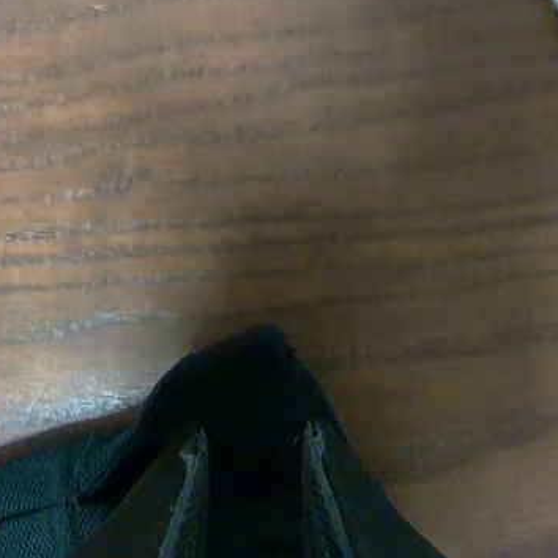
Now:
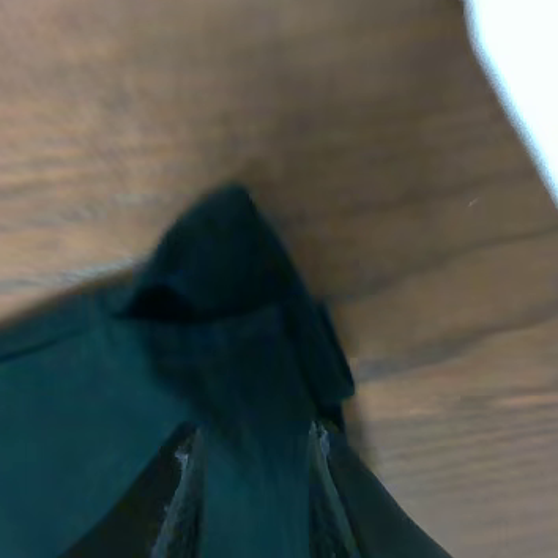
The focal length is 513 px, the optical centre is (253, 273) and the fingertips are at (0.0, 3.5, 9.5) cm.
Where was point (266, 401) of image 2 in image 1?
out of view
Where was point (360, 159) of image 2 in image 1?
[435, 285]
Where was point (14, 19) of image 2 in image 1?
out of view
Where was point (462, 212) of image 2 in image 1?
out of view
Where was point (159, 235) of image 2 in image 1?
[155, 379]
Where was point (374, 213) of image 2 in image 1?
[453, 359]
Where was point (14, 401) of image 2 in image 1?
out of view
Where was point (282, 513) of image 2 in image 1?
out of view
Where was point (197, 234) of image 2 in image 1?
[206, 387]
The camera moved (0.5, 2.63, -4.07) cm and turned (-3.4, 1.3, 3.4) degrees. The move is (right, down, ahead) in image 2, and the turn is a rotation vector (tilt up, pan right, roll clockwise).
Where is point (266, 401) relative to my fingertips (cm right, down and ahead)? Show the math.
Same point in image 1: out of view, so can't triangulate
Depth ≈ 15.0 cm
Right of the camera = (x − centre x) × depth ÷ focal length = (266 − 253) × 15.0 ÷ 513 = 0.4 cm
Down from the camera = (y − centre y) × depth ÷ focal length = (401 − 273) × 15.0 ÷ 513 = 3.7 cm
Offset = (right, down, depth) − fingertips = (0.4, 3.7, 15.0) − (0.0, 3.5, 9.5) = (0.4, 0.2, 5.5) cm
Is that point where the fingertips would close? no
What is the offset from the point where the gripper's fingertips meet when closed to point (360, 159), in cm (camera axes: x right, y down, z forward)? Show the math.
Same point in image 1: (435, 285)
Lens distortion: small
With the camera's turn undone = (435, 285) rotated by (3.4, -1.3, -3.4) degrees = (422, 244)
Parallax in y = 244 − 159 = 85 px
Pixels from centre = 244 − 273 = -29 px
Depth = (focal length × move down − pixels from centre × move ahead) ÷ parallax = (513 × 2.63 − (-29) × (-4.07)) ÷ 85 = (1349.19 − 118.03) ÷ 85 = 1231.16 ÷ 85 = 14.5 cm
Right of the camera = (x − centre x) × depth ÷ focal length = (360 − 253) × 14.5 ÷ 513 = 3.0 cm
Down from the camera = (y − centre y) × depth ÷ focal length = (159 − 273) × 14.5 ÷ 513 = -3.2 cm
Offset = (right, down, depth) − fingertips = (3.0, -3.2, 14.5) − (0.0, 3.5, 9.5) = (3.0, -6.7, 5.0) cm
Is that point where the fingertips would close? no
